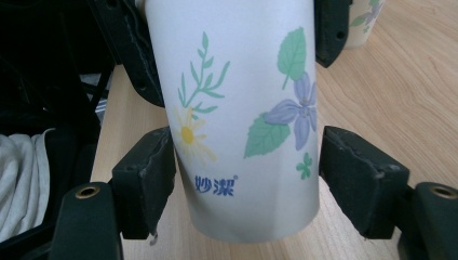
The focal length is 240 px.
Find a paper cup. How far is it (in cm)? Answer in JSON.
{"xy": [234, 46], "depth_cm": 5.5}
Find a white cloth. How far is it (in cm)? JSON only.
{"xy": [24, 165], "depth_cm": 23.2}
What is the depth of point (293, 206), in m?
0.069
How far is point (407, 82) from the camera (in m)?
0.223
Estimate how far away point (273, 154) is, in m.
0.063
